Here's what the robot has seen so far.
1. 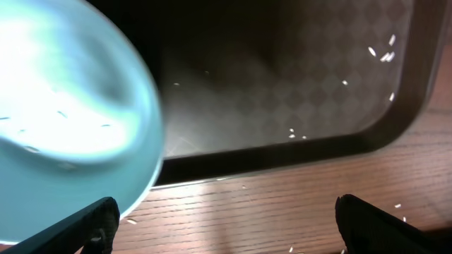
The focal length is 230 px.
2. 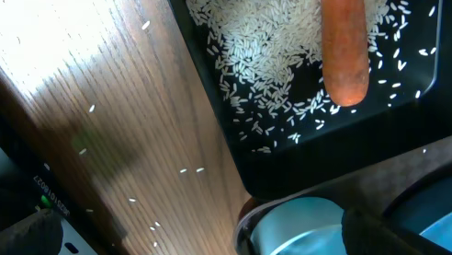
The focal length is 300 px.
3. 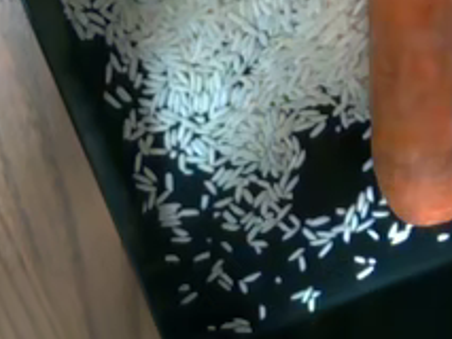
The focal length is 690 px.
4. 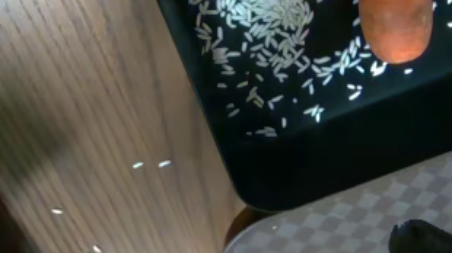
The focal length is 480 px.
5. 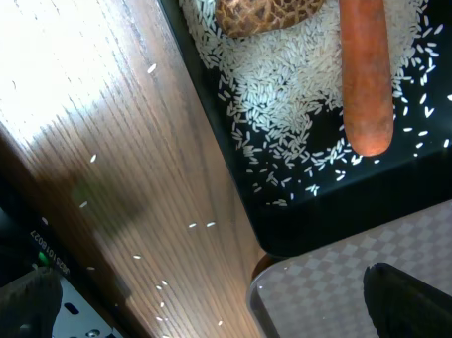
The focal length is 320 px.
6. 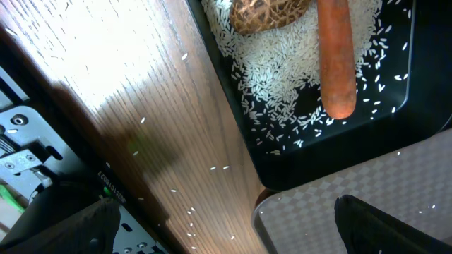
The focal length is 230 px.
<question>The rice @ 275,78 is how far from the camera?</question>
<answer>21 cm</answer>
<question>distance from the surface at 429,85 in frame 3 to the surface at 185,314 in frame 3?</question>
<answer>11 cm</answer>
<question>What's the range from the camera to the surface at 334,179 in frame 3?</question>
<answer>24 cm</answer>
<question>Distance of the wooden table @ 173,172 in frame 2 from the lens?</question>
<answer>25 cm</answer>
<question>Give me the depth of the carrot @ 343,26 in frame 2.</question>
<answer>18 cm</answer>
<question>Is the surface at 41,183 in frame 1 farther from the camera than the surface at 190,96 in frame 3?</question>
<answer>no</answer>
